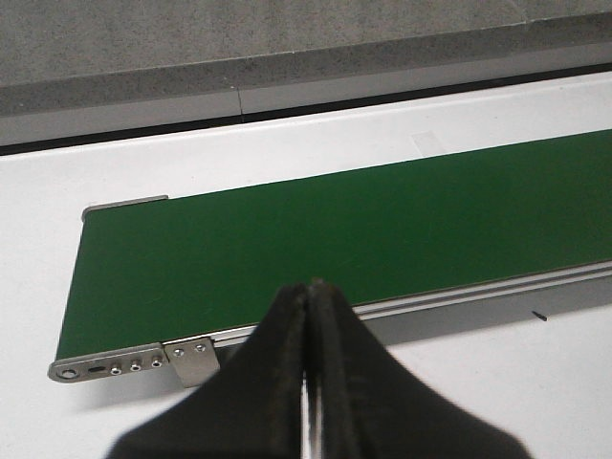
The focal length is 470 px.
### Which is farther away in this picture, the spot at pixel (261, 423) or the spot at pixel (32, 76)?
spot at pixel (32, 76)

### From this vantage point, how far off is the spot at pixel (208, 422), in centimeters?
6.4

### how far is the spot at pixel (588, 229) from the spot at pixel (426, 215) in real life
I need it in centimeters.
13.0

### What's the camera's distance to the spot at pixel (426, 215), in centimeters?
41.2

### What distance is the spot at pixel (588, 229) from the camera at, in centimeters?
39.0

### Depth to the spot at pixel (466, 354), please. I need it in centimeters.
39.4

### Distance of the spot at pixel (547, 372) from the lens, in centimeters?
37.9

